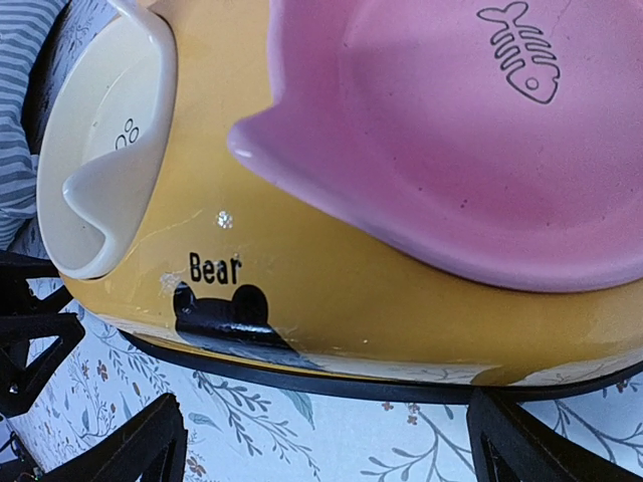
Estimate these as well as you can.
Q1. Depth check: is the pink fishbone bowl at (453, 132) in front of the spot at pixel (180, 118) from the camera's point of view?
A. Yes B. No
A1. A

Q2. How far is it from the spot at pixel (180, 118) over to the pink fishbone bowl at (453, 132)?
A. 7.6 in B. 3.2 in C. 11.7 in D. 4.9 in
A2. B

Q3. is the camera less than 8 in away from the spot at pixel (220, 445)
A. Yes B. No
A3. A

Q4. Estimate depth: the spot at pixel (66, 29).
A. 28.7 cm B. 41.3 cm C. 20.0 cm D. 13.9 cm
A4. A

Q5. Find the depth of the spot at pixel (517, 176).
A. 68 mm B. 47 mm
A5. A

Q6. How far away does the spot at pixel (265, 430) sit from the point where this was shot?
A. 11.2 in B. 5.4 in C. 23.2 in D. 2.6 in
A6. B

